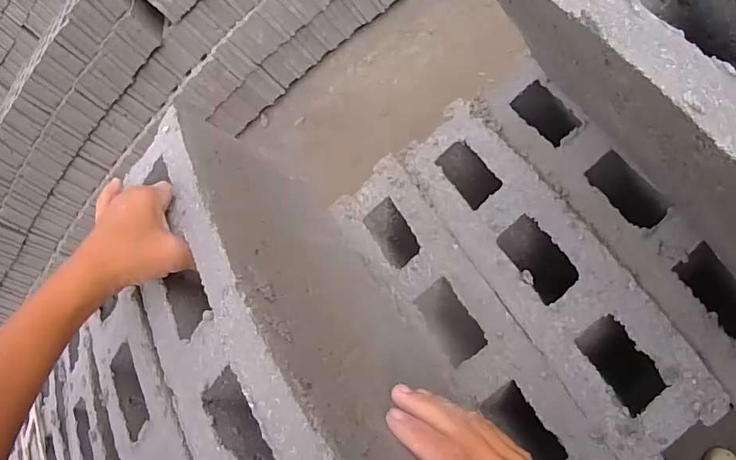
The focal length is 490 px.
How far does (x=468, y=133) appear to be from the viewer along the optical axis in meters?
0.477

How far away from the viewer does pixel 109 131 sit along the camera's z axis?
85.42 inches

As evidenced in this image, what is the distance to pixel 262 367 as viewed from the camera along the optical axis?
23.7 centimetres

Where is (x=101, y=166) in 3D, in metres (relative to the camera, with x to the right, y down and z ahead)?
(-1.479, -0.348, 2.361)

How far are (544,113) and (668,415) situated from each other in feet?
0.991

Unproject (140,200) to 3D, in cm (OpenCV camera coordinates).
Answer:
(-16.2, -2.1, 31.7)

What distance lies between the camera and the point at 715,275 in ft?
0.976

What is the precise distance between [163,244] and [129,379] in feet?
0.431

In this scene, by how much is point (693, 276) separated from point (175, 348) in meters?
0.377

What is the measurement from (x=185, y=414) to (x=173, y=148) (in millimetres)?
220

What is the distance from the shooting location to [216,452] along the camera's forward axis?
0.797ft

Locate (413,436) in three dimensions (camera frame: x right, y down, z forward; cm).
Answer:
(2.1, 10.9, 24.1)

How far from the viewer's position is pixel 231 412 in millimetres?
277

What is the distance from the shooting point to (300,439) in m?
0.210

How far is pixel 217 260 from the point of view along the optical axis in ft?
0.948

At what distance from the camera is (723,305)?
288 millimetres
